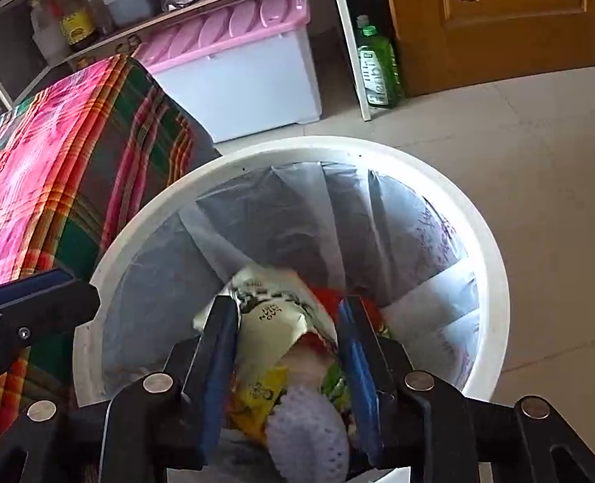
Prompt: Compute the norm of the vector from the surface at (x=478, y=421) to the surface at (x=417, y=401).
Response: 1.6 centimetres or so.

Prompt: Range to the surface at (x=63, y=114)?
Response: It's roughly 33.7 centimetres from the lens.

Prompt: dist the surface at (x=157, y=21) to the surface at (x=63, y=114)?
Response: Looks like 86.1 centimetres.

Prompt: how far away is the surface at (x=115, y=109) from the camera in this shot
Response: Roughly 35.5 centimetres from the viewpoint.

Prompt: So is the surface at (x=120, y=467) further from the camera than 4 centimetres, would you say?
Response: yep

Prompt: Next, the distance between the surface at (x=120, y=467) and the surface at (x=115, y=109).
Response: About 38.0 centimetres, straight-line.

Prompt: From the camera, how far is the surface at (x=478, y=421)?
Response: 7.4 centimetres from the camera.

